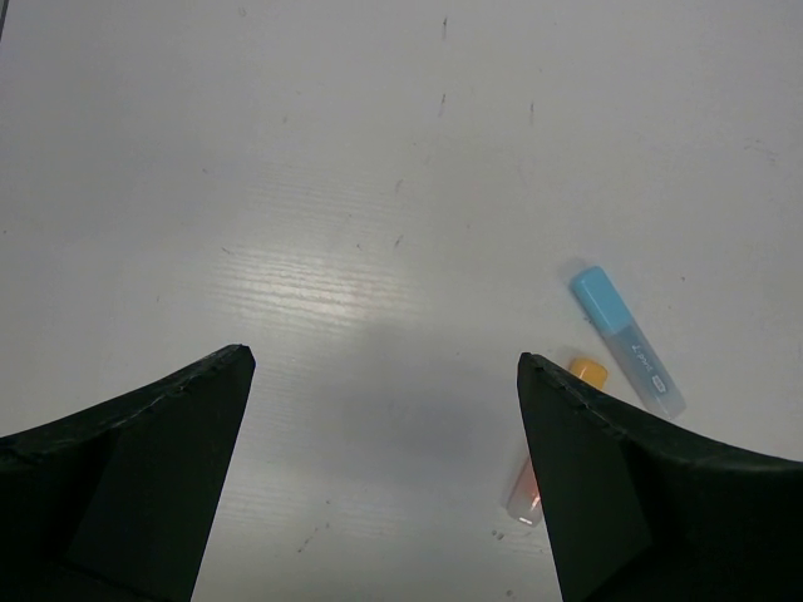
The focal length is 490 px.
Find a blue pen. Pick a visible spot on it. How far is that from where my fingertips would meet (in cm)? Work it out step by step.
Where the fingertips would meet: pixel (381, 360), depth ≈ 14.9 cm
Blue pen: pixel (592, 287), depth ≈ 33.0 cm
Forward = object depth - fingertip depth = 33.0 - 14.9 = 18.1 cm
Right of the fingertips ≈ 13.5 cm
Down from the fingertips ≈ -2.9 cm
Distance = √(forward² + right² + down²) = √(18.1² + 13.5² + (-2.9)²) = 22.8 cm
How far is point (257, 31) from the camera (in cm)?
34.2
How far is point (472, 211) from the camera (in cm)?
34.4
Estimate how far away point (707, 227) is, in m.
0.352
